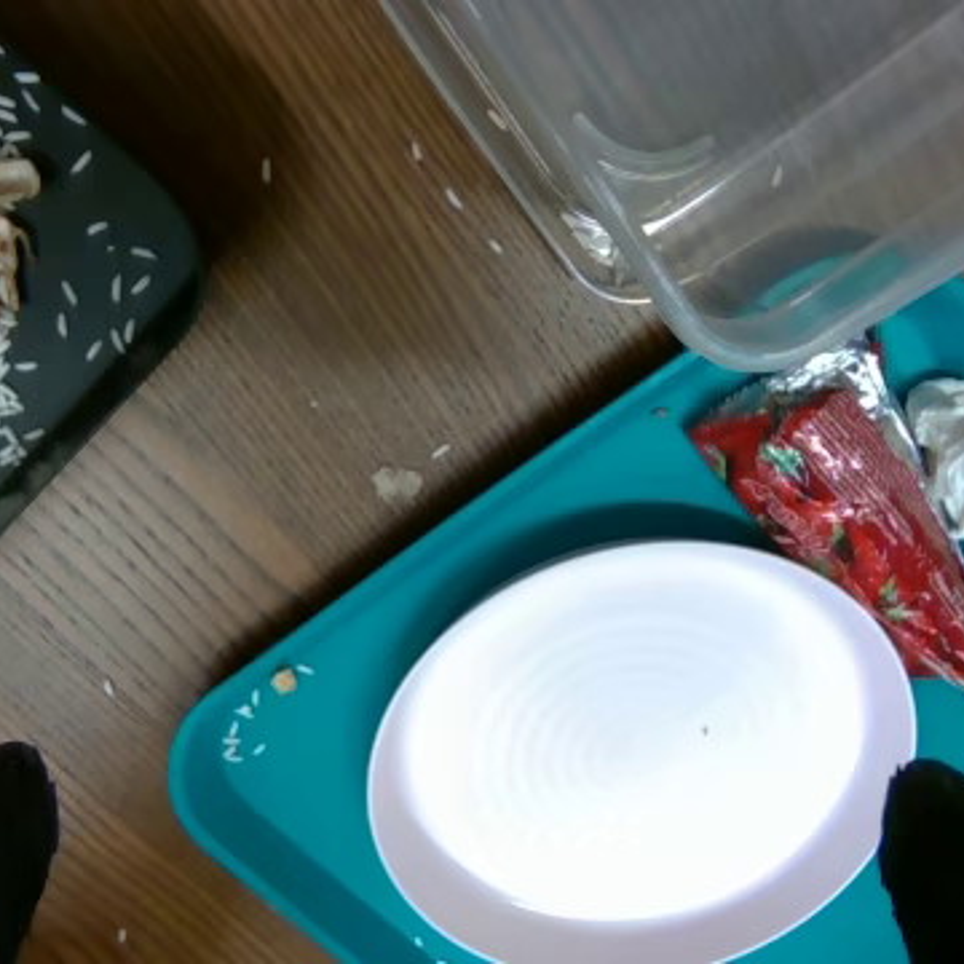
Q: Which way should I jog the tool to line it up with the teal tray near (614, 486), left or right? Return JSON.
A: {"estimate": "right"}
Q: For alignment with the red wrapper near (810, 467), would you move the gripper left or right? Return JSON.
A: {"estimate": "right"}
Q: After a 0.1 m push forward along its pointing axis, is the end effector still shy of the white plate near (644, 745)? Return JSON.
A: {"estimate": true}
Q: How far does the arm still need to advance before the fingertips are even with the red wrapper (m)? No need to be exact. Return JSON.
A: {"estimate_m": 0.15}
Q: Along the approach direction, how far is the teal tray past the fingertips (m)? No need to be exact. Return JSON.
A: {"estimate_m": 0.17}
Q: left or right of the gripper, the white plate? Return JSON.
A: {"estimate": "right"}
